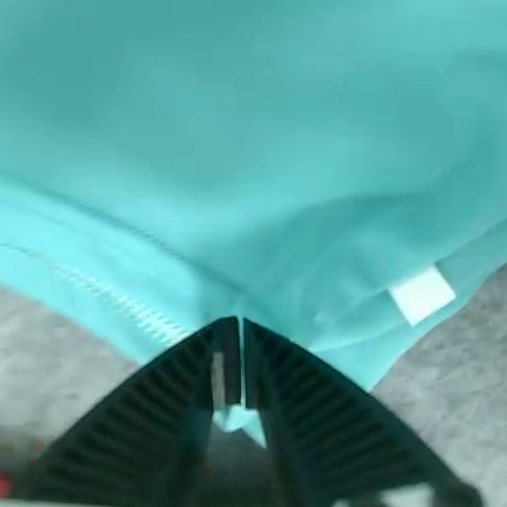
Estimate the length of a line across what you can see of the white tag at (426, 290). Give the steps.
Real size ≈ 1.4 cm
Edges: (399, 308), (445, 279)
Size in the image = √((445 − 399)² + (308 − 279)²) = 54 px
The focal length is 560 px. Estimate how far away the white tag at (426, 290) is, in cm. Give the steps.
Distance = focal length × real size / size in the image = 560 × 1.4 / 54 = 14.5 cm
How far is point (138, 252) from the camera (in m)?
0.151
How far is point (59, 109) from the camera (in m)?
0.139
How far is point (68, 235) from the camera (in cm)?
14.9
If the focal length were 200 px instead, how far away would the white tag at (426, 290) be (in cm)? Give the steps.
Distance = focal length × real size / size in the image = 200 × 1.4 / 54 = 5.2 cm
